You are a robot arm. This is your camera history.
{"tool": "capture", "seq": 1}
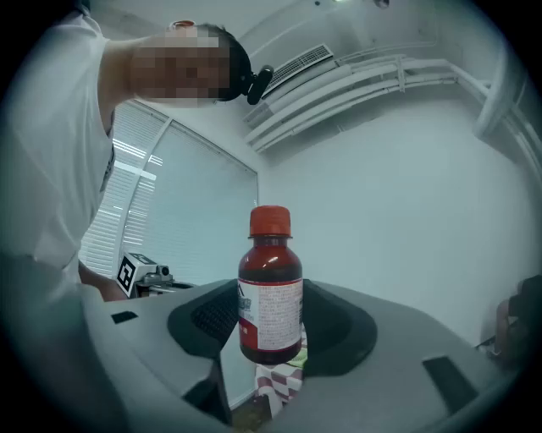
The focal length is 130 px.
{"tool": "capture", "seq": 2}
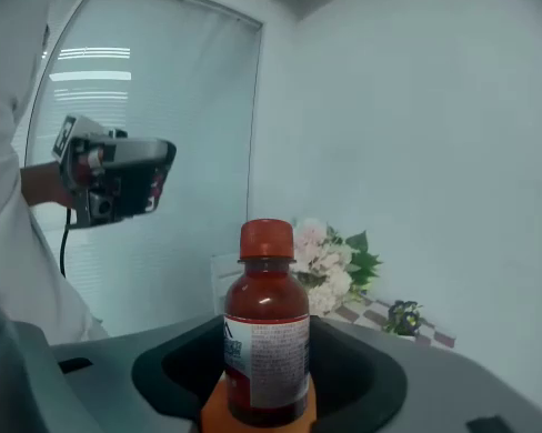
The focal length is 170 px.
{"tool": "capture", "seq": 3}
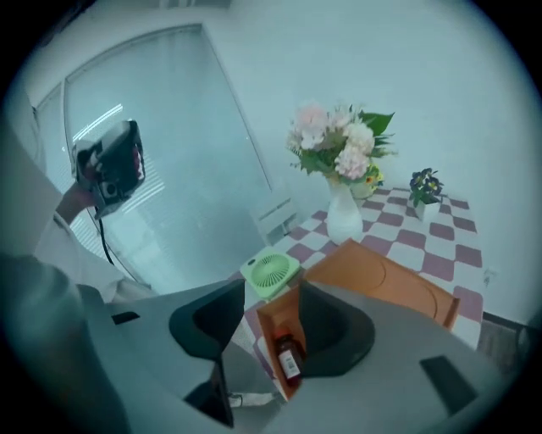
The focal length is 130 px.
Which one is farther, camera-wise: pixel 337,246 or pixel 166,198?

pixel 166,198

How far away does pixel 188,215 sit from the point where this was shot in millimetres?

~630 mm

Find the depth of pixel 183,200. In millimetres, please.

~603 mm

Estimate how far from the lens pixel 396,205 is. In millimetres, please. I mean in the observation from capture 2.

~566 mm

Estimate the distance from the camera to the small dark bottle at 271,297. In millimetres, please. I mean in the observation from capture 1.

~69 mm

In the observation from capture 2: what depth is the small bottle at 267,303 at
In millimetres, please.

~70 mm

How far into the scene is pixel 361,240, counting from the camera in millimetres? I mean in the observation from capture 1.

~927 mm

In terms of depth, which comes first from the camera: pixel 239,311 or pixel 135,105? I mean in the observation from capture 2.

pixel 239,311

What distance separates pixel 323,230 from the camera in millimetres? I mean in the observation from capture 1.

~1149 mm

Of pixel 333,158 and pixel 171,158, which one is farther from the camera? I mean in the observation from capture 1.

pixel 333,158

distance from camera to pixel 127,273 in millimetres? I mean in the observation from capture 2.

~574 mm

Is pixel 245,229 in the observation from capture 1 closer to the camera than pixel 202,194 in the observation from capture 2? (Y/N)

N

